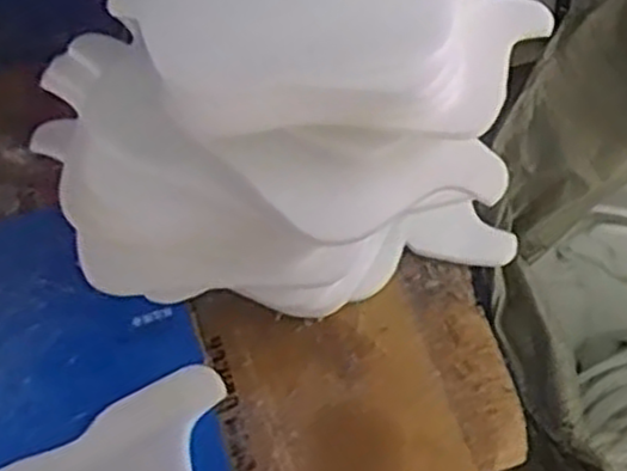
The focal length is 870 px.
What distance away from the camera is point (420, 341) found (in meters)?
0.625

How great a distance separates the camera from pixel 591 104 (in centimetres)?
79.7

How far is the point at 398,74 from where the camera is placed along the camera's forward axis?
52.6 cm

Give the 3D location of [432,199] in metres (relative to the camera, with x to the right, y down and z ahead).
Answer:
(0.080, -0.024, 0.574)

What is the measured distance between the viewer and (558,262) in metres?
0.968

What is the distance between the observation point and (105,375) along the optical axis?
632mm

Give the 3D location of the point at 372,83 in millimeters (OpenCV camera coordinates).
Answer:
(36, -93, 527)

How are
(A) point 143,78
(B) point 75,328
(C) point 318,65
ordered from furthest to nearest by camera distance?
1. (B) point 75,328
2. (A) point 143,78
3. (C) point 318,65

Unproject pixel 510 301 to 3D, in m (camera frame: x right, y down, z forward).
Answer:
(0.183, 0.062, 0.792)

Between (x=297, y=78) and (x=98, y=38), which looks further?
(x=98, y=38)

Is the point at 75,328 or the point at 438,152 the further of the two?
the point at 75,328

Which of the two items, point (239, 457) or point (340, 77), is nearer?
point (340, 77)

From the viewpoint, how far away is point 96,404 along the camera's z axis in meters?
0.622

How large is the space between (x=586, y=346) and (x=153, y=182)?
62.8 cm

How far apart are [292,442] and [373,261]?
0.447ft

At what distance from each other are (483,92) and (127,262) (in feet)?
0.832

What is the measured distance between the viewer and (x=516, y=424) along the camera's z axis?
0.587 meters

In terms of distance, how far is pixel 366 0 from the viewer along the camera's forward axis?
1.706 feet

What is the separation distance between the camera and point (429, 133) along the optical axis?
0.542m

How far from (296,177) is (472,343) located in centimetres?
18.2

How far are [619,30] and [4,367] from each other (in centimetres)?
59.6

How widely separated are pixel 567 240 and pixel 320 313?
0.429 meters

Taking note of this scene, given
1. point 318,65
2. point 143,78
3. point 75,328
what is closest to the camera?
point 318,65
